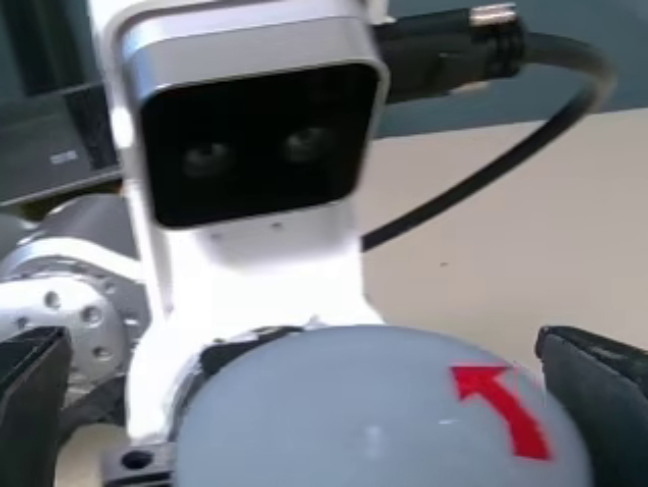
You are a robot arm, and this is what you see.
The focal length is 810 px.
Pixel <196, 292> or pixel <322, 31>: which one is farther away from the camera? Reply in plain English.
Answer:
Pixel <196, 292> is more distant.
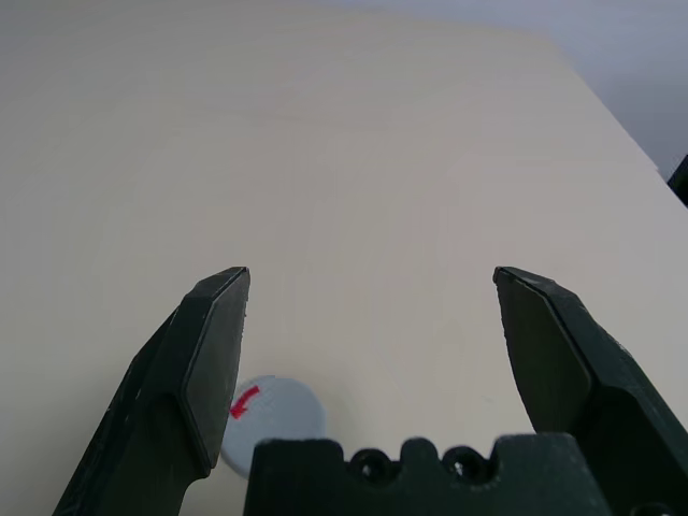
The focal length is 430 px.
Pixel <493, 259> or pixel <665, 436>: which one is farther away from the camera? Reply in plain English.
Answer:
Pixel <493, 259> is more distant.
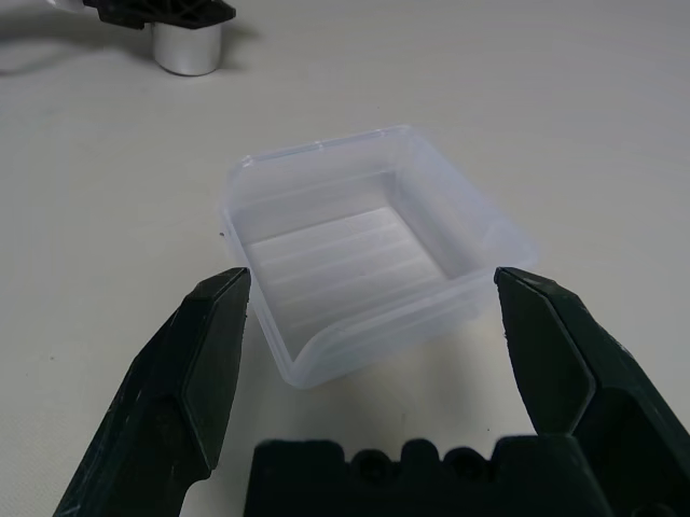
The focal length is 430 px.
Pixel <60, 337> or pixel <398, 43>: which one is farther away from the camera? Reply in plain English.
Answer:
Pixel <398, 43> is more distant.
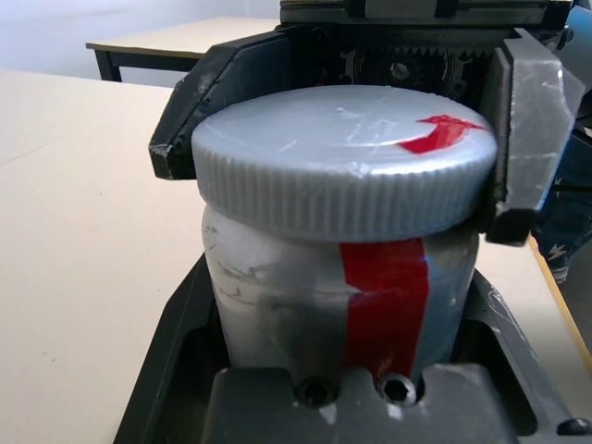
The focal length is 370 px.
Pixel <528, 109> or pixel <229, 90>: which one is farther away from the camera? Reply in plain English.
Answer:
Pixel <229, 90> is more distant.
